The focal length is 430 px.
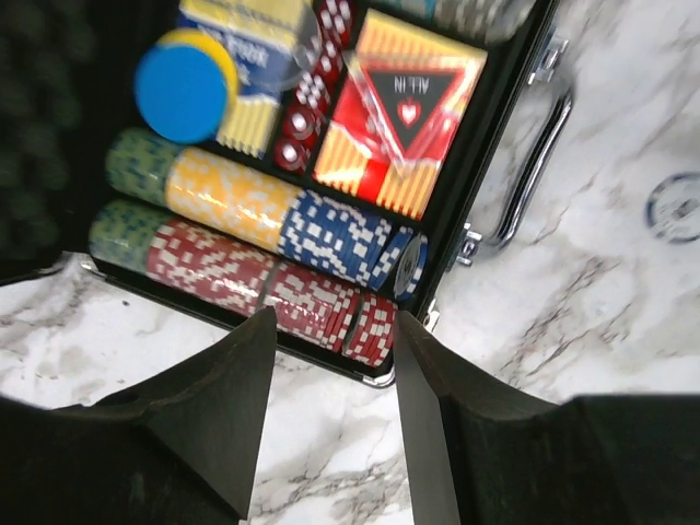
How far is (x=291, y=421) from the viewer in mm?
306

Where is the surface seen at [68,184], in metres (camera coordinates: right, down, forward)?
(-0.160, -0.047, 0.239)

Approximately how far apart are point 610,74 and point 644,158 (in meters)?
0.051

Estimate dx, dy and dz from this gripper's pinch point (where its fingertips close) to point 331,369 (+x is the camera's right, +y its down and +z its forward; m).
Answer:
(-0.006, 0.042, 0.106)

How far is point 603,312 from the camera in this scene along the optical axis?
26.6 cm

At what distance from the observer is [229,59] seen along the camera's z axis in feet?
0.746

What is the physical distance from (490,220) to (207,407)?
0.722 ft

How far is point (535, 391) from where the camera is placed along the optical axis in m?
0.281

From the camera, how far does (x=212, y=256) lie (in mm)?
240

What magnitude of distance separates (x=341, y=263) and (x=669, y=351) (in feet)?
0.709

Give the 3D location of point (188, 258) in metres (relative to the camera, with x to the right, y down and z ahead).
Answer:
(-0.092, -0.005, 0.238)

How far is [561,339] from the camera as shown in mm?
273

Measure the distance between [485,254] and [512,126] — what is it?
3.04 inches

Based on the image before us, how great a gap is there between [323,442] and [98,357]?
176 millimetres

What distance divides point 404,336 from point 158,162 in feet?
0.590

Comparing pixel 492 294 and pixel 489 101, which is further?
pixel 492 294

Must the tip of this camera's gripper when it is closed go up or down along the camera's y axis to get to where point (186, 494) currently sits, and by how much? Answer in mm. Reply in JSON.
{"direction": "down", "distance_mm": 19}

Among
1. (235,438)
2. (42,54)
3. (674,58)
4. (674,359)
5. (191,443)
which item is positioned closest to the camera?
(191,443)

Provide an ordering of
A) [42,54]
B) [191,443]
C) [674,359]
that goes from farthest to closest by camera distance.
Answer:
[674,359] → [42,54] → [191,443]

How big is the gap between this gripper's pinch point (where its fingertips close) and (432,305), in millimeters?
108

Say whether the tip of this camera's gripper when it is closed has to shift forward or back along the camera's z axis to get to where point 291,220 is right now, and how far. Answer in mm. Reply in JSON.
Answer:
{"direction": "forward", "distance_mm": 78}

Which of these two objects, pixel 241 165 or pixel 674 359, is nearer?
pixel 241 165

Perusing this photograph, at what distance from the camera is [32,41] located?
195mm

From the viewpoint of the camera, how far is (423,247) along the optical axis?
0.756ft

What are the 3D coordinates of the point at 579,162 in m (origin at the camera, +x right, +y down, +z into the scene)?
(0.133, -0.062, 0.250)

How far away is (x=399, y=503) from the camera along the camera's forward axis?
1.016 feet

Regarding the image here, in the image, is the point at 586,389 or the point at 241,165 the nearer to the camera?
the point at 241,165
